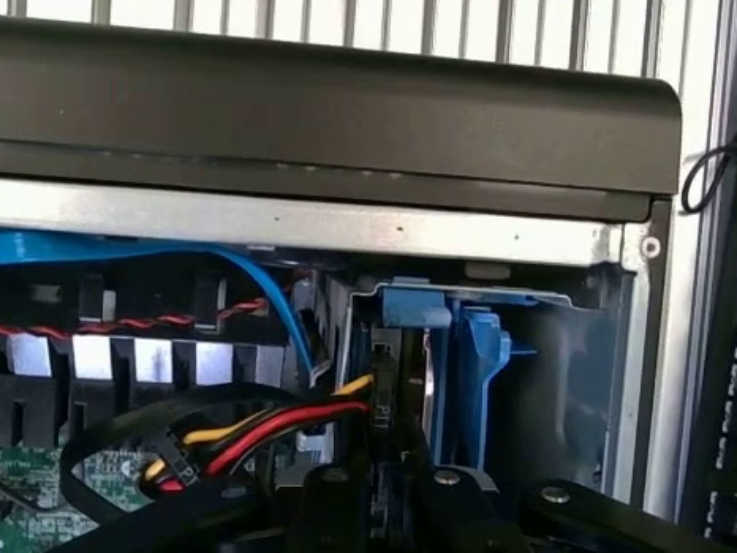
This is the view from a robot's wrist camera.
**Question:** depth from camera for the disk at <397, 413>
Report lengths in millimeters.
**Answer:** 167

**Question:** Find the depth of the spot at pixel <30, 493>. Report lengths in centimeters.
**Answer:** 28.3

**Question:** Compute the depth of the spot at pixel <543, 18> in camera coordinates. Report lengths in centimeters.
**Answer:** 33.0

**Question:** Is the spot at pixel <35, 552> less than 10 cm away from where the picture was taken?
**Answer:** no

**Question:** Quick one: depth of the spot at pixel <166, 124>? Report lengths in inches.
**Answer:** 5.3

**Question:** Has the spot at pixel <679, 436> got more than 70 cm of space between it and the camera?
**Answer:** no

